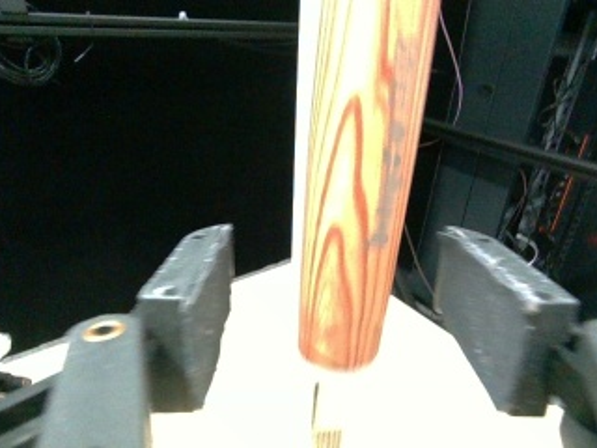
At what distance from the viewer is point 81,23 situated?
0.809m

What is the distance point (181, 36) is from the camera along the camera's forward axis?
936 millimetres

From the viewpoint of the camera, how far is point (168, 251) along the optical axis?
47.52 inches

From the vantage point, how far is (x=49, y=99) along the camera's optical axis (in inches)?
34.52

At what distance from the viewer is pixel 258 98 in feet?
3.880

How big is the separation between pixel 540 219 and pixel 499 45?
31.27 inches

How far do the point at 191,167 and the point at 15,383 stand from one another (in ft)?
2.899

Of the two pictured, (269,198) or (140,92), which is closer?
(140,92)

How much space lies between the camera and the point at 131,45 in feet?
3.031

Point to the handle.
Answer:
(362, 176)

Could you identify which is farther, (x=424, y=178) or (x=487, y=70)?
(x=424, y=178)

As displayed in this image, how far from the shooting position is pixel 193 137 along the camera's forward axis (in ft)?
3.647

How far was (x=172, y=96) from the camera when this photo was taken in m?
1.031

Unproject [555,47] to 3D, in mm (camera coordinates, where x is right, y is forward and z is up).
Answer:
(668, 1053, 459)

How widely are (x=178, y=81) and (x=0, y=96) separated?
0.380 meters

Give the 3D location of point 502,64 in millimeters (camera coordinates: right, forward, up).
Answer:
(576, 1142, 450)

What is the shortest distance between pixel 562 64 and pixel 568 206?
53.7 cm
